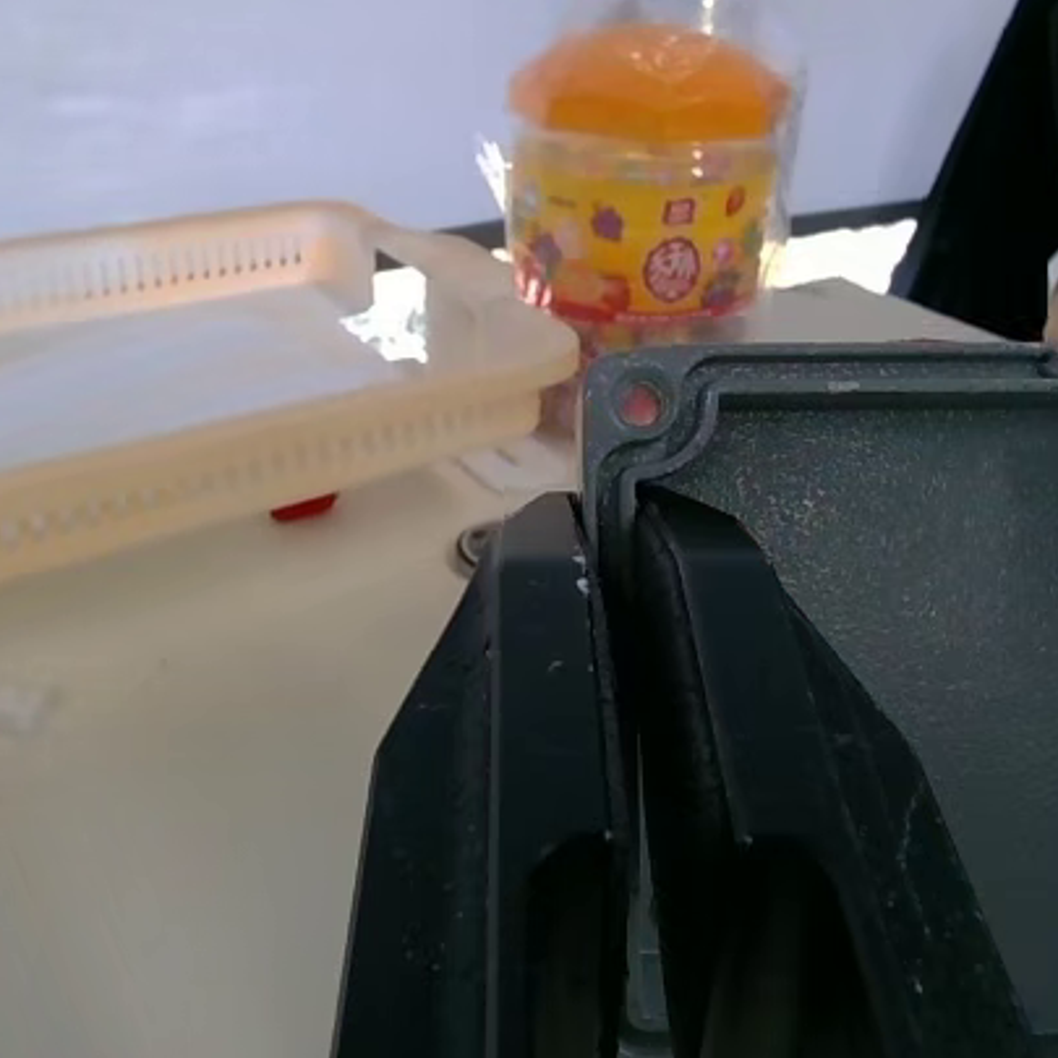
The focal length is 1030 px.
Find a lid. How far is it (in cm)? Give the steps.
Position in the image: (641, 82)
Opposite edges: (513, 83), (785, 83)
Span in the image = 785 − 513 = 272 px
True span ≈ 14.7 cm
Distance from the camera = focal length × true span / span in the image = 1030 × 14.7 / 272 = 55.7 cm
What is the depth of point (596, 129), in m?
0.52
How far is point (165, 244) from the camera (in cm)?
55.2
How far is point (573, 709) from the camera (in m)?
0.06
